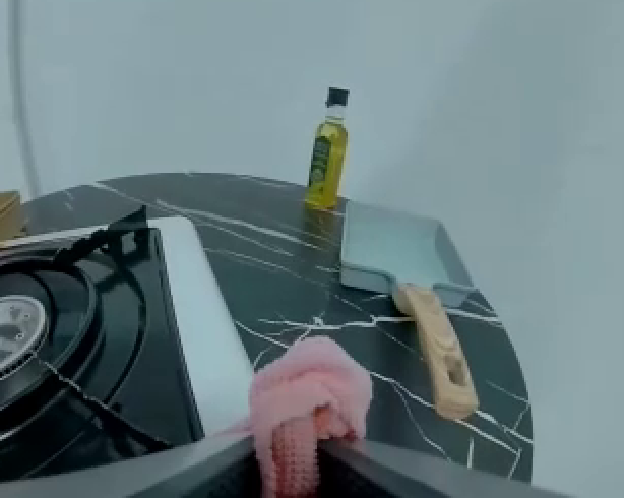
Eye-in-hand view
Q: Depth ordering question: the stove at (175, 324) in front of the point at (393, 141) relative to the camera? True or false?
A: True
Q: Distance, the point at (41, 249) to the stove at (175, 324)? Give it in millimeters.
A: They're about 151 millimeters apart.
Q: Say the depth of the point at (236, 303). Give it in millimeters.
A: It's 305 millimeters away.
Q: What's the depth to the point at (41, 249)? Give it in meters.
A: Estimated at 0.195 meters.
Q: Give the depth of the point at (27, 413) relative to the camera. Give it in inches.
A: Its depth is about 3.4 inches.
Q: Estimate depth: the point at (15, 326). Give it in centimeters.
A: 13.5 centimeters, roughly.
